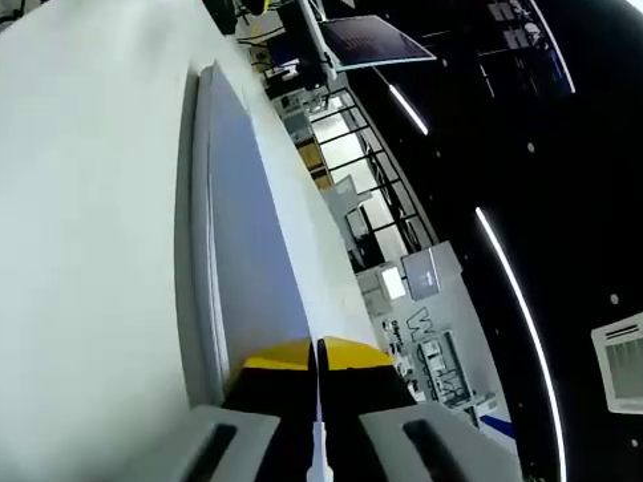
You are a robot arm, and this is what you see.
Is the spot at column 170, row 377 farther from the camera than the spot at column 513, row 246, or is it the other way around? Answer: the spot at column 513, row 246
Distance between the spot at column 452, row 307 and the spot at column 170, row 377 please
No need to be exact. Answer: 558 centimeters
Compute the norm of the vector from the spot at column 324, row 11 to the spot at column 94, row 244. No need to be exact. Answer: 670 centimeters
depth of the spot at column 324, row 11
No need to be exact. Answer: 456 centimeters
